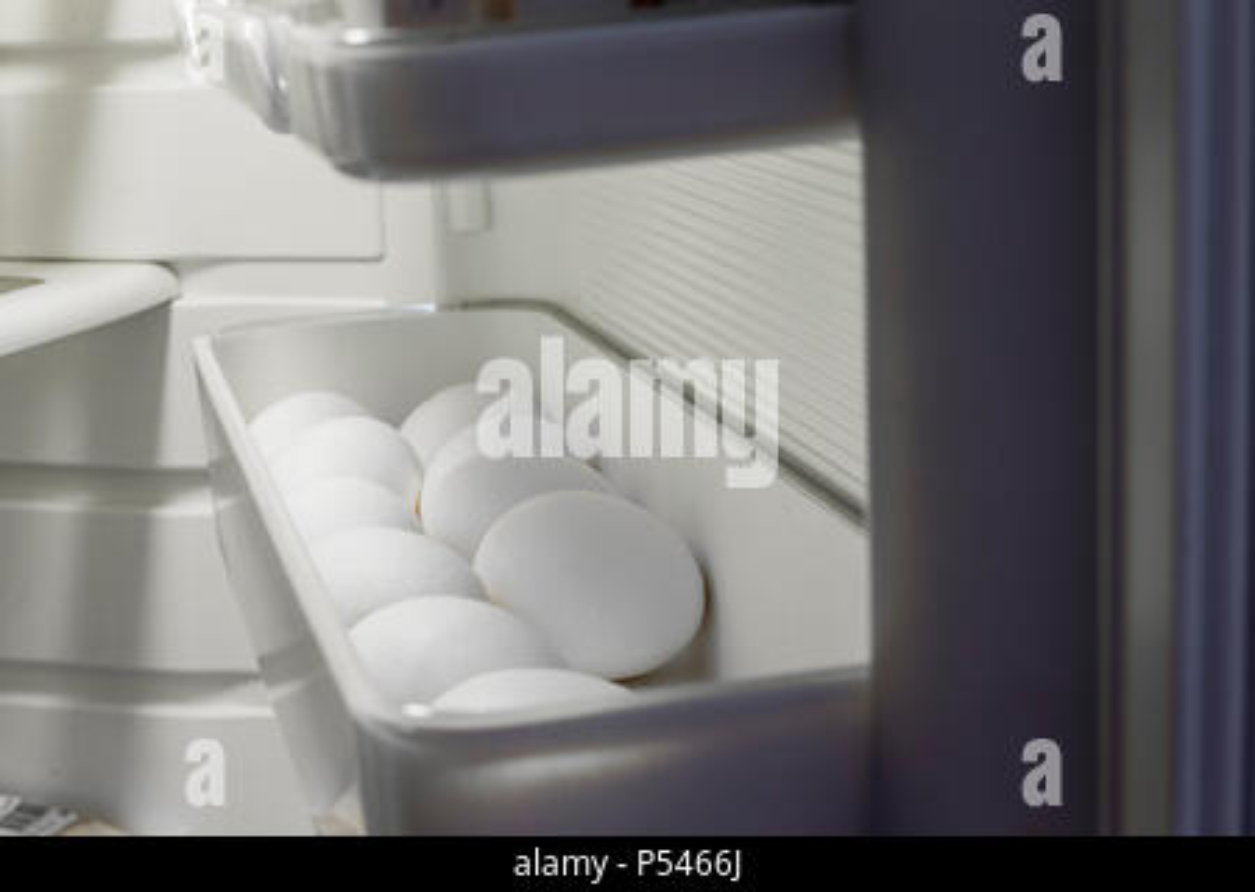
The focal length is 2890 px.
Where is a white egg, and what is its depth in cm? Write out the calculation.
Location: (595, 581)
Edges: (489, 531), (695, 628)
Size in pixels = sqrt((695 - 489)^2 + (628 - 531)^2) = 228 px
Actual size: about 6.1 cm
Distance from the camera = focal length * actual size / size in pixels = 2890 * 6.1 / 228 = 77.3 cm
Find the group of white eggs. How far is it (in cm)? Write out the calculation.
Location: (475, 558)
Edges: (252, 430), (676, 653)
Size in pixels = sqrt((676 - 252)^2 + (653 - 430)^2) = 479 px
Actual size: about 12.8 cm
Distance from the camera = focal length * actual size / size in pixels = 2890 * 12.8 / 479 = 77.2 cm
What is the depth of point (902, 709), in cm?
59.8
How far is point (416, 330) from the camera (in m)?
1.003
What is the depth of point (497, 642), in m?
0.702
